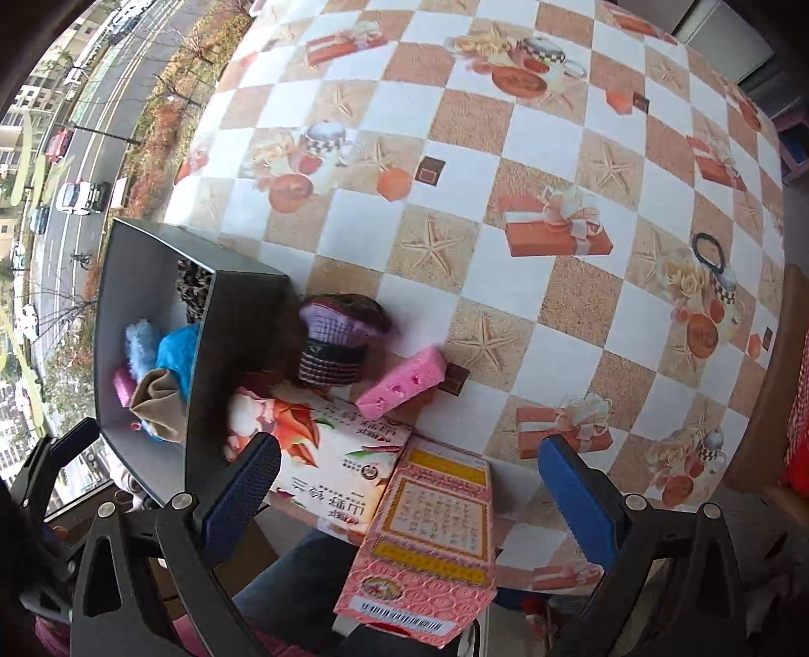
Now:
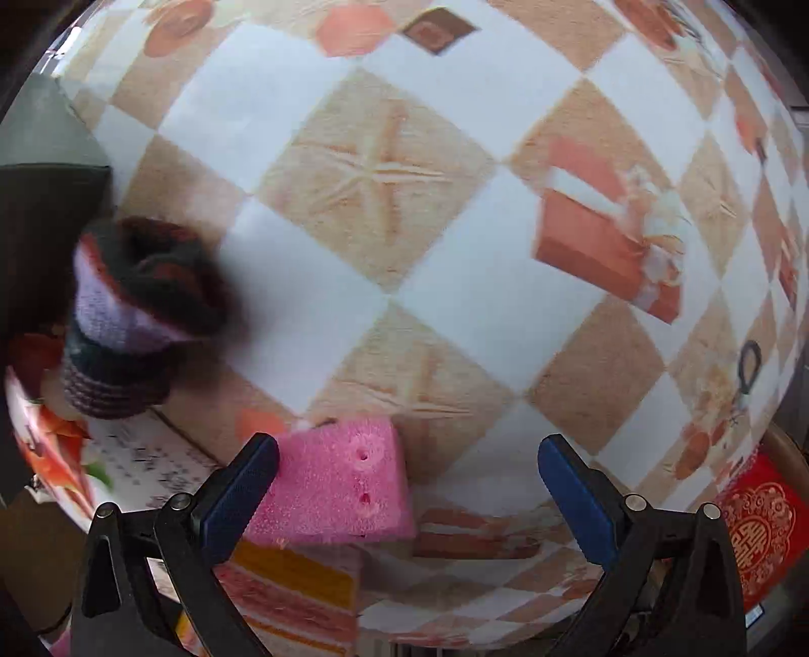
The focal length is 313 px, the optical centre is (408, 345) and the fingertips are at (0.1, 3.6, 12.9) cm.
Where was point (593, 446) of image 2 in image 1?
[598, 340]
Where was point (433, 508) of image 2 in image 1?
[520, 408]
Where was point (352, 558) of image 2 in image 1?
[482, 464]
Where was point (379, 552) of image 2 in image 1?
[500, 459]
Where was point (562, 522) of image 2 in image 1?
[612, 406]
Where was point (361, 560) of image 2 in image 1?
[488, 465]
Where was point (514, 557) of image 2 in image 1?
[594, 447]
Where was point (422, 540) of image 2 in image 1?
[522, 439]
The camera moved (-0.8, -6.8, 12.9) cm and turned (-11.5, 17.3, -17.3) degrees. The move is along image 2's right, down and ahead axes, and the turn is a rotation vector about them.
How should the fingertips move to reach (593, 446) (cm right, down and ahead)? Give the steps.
In image 1: (598, 340)
Lens distortion: large, but it mostly cancels out here
Without the rotation = (598, 340) rotated by (11.5, -17.3, 17.3) degrees = (490, 319)
Disparity in y = 319 − 446 = -127 px
Pixels from centre = 319 − 345 = -26 px
Depth = (focal length × move down − pixels from centre × move ahead) ÷ disparity = (313 × (-6.8) − (-26) × 12.9) ÷ (-127) = (-2128.4 − (-335.4)) ÷ (-127) = -1793 ÷ (-127) = 14.1 cm
Right of the camera ≈ 10.0 cm
Down from the camera ≈ 5.5 cm
Offset = (right, down, depth) − fingertips = (10.0, 5.5, 14.1) − (0.1, 3.6, 12.9) = (9.9, 1.9, 1.2) cm
Between the fingers? no
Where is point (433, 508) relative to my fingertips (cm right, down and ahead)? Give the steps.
In image 1: (520, 408)
Lens distortion: large, but it mostly cancels out here
Without the rotation = (520, 408) rotated by (11.5, -17.3, 17.3) degrees = (408, 358)
Disparity in y = 358 − 508 = -150 px
Pixels from centre = 358 − 345 = 13 px
Depth = (focal length × move down − pixels from centre × move ahead) ÷ disparity = (313 × (-6.8) − 13 × 12.9) ÷ (-150) = (-2128.4 − 167.7) ÷ (-150) = -2296.1 ÷ (-150) = 15.3 cm
Right of the camera ≈ 1.4 cm
Down from the camera ≈ 8.9 cm
Offset = (right, down, depth) − fingertips = (1.4, 8.9, 15.3) − (0.1, 3.6, 12.9) = (1.3, 5.3, 2.4) cm
Between the fingers? no
